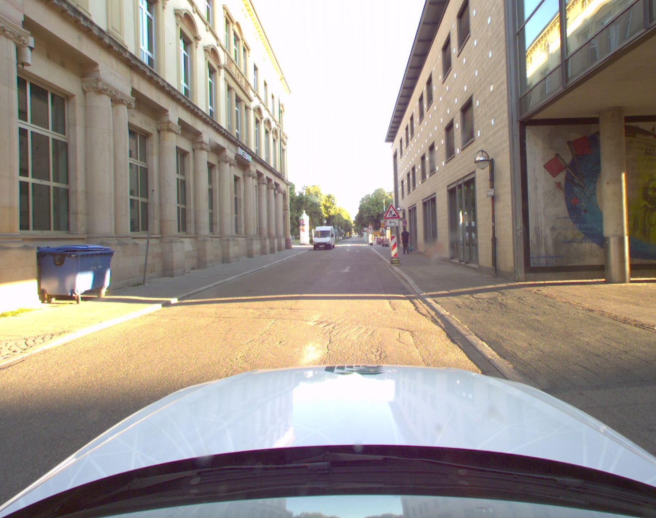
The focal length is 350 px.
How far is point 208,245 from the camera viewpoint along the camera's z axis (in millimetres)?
17077

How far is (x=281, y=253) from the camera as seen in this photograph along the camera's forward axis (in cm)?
3007

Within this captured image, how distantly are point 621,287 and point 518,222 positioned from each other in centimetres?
259

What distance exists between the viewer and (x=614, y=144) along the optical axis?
7892 mm

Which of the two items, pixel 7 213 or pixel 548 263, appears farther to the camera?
pixel 548 263

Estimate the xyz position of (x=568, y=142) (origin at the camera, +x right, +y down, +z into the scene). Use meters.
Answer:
(6.33, -3.02, 8.69)

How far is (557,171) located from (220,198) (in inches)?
645

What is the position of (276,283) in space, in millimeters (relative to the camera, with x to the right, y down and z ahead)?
(-1717, 768, 11983)

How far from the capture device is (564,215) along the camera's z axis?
881 centimetres

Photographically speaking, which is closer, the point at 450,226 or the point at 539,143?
the point at 539,143

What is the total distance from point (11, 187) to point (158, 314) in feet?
12.9

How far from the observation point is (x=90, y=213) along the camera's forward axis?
10.3m

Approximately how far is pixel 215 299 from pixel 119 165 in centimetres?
545

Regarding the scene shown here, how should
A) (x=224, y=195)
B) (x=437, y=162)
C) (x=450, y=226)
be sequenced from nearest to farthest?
1. (x=450, y=226)
2. (x=437, y=162)
3. (x=224, y=195)

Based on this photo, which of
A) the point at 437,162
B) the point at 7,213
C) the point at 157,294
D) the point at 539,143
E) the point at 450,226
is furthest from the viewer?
the point at 437,162

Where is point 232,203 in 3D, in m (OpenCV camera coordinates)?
(-5.51, -3.18, 20.70)

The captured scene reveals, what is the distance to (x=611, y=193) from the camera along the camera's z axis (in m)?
8.04

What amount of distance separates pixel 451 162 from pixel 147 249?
12.3m

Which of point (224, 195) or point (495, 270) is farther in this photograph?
point (224, 195)

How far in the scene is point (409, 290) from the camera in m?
9.75

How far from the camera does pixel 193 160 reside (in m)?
16.8

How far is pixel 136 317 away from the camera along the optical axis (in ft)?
25.6

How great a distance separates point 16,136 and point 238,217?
52.9 ft
